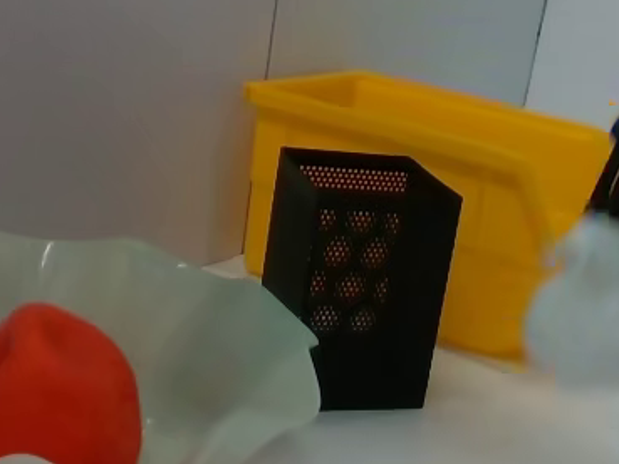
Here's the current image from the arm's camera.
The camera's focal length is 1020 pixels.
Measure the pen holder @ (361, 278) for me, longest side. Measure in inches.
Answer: Roughly 5.2 in.
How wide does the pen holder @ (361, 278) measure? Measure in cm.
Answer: It's about 9.1 cm across.
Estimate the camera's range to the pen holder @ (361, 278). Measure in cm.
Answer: Depth: 46.7 cm.
